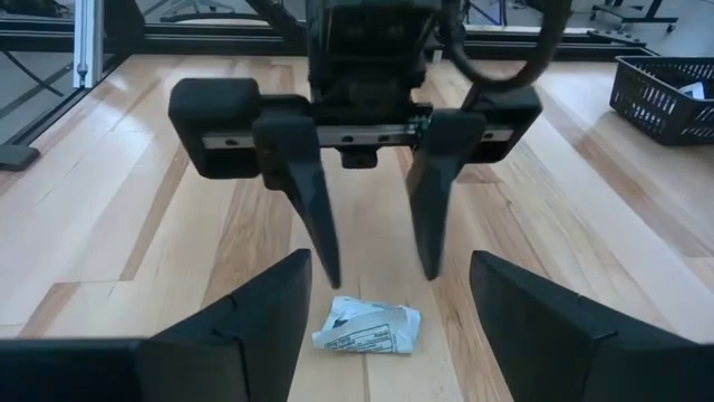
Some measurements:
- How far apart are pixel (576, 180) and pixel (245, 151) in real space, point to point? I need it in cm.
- Around 26.4 cm.
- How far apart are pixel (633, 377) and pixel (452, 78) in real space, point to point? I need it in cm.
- Around 44.9 cm.
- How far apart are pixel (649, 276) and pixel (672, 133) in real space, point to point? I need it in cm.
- Around 19.5 cm.
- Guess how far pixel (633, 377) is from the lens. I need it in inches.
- That's 2.0 in.
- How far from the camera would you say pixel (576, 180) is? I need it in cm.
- It's about 30.1 cm away.
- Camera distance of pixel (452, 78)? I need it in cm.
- Looks like 45.5 cm.
